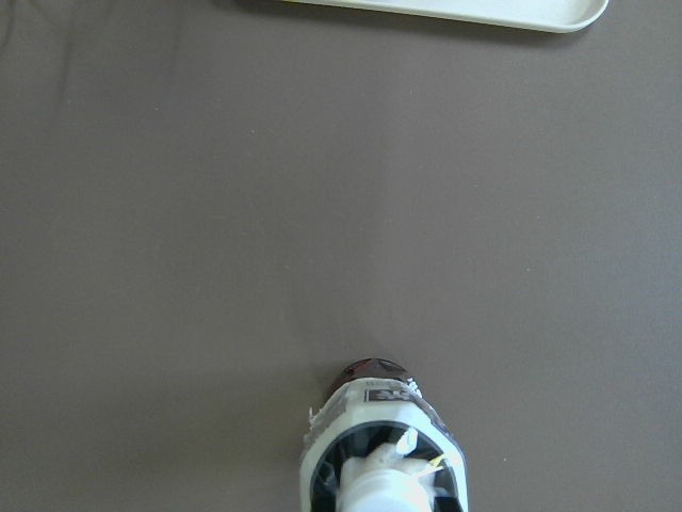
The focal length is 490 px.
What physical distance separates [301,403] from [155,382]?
0.344ft

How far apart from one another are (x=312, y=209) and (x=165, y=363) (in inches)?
5.97

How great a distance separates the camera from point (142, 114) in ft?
1.23

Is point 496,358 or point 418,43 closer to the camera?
point 496,358

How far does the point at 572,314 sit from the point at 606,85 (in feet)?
0.56

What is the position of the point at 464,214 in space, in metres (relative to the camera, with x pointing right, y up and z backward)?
(0.087, 0.028, -0.354)

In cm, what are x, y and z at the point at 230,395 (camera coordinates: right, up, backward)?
(-7.8, -9.9, -34.5)

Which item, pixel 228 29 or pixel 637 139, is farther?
pixel 228 29

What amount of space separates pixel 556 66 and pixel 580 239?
13.0cm

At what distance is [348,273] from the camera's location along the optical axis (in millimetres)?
352

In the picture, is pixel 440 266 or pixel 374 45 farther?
pixel 374 45

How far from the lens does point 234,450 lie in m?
0.34

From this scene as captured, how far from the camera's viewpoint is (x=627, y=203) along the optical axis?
13.78 inches

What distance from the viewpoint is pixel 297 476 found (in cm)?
33.6

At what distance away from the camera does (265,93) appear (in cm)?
37.3

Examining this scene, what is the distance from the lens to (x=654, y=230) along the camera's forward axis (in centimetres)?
34.7

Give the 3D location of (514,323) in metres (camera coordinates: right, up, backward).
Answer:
(0.120, -0.048, -0.343)

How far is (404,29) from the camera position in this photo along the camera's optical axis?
0.37 meters

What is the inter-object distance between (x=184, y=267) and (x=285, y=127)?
0.416ft

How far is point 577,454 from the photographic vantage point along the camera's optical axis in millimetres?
330

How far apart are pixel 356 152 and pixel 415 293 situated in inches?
4.42
